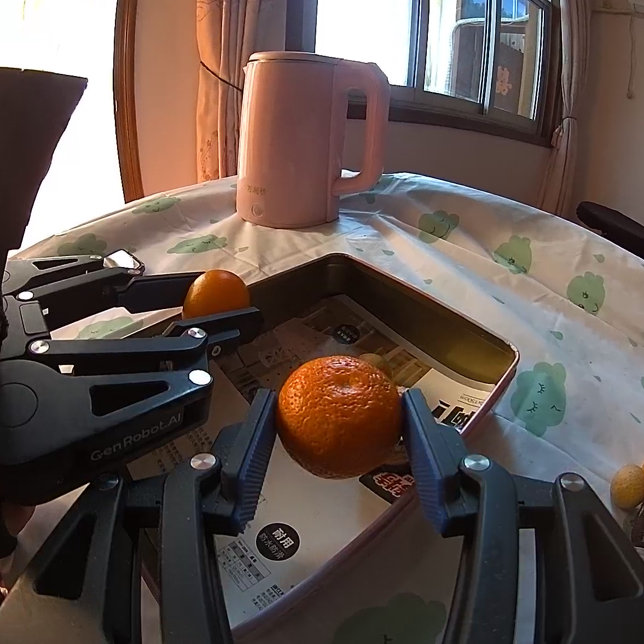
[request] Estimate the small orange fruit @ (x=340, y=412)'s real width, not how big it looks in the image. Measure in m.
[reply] 0.042
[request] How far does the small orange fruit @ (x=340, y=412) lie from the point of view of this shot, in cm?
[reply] 10.1
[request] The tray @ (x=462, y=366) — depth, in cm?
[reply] 20.1
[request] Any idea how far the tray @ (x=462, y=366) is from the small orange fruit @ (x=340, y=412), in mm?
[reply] 127
